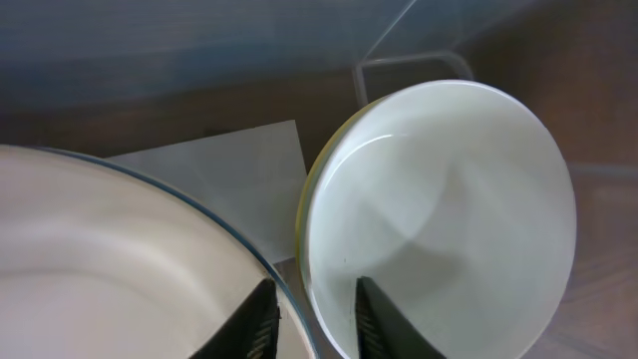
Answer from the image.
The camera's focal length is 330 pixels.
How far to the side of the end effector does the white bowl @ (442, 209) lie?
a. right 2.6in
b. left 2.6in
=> a. right 2.6in
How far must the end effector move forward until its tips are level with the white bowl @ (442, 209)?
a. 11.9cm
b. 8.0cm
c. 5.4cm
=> b. 8.0cm
